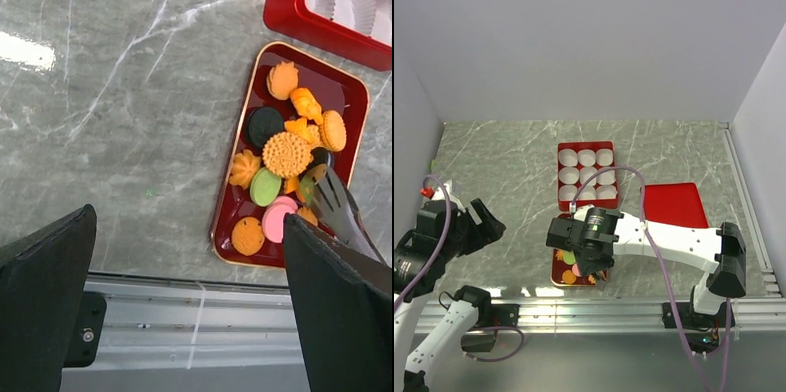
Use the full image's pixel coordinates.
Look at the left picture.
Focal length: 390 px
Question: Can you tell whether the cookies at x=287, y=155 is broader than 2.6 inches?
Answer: nope

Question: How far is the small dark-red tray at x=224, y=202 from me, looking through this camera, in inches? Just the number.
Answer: 16.3

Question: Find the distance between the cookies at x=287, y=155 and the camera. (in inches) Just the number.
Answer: 15.8

